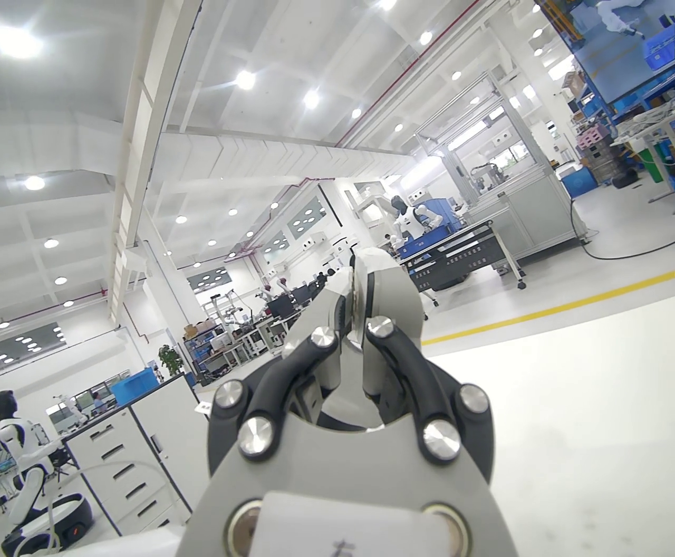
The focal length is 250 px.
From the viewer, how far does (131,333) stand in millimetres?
6140

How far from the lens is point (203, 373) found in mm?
5045

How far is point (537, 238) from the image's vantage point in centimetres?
255.0

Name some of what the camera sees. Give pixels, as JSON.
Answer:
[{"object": "key", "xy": [358, 308]}]

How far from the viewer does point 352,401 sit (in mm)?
147

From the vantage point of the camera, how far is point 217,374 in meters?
5.122

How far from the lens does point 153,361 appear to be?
6000mm

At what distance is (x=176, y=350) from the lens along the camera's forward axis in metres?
5.111
